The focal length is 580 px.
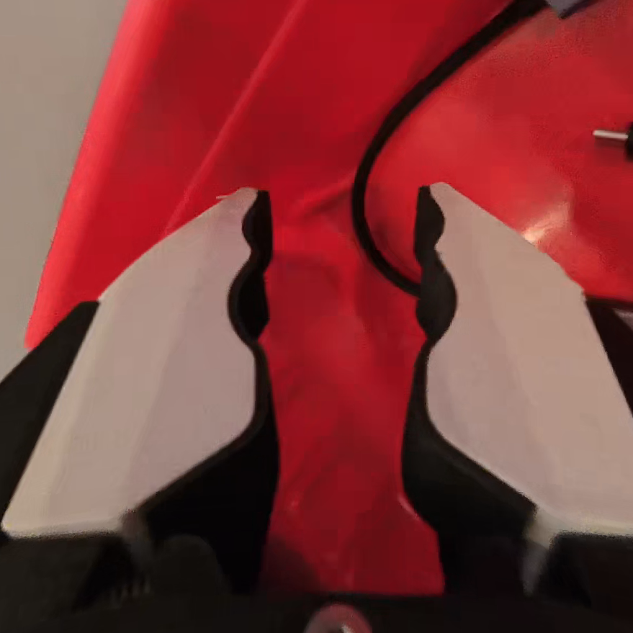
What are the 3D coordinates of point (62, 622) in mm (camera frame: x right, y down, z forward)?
(-22, 26, 55)

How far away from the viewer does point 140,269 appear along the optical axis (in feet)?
0.328

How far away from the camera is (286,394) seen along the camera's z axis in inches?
7.24

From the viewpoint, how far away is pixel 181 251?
0.104 metres

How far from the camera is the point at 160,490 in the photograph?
6.9 centimetres

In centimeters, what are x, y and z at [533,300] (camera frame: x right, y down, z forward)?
(3.5, -0.3, 9.1)

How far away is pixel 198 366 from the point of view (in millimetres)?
83

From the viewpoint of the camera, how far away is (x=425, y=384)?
0.079 m

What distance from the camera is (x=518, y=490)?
0.067 m

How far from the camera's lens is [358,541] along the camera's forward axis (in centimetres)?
18.7

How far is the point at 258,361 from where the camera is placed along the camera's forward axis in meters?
0.083

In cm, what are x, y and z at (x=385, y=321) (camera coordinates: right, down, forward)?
(2.5, 0.0, 20.8)
